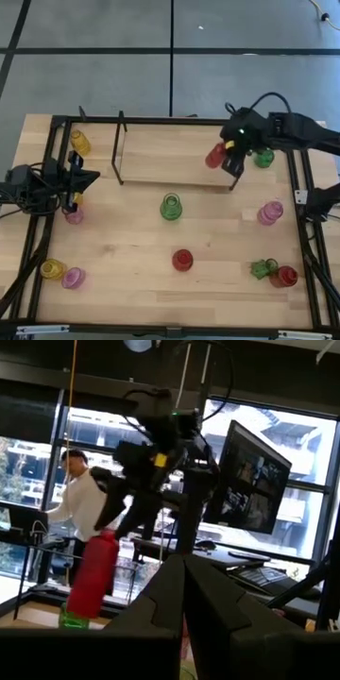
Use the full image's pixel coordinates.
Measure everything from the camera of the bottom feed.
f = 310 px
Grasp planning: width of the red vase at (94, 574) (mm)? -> I'd say 53mm.
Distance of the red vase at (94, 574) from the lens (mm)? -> 451mm, roughly.
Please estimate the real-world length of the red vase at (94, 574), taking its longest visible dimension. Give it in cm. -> I make the red vase at (94, 574) about 13.9cm.
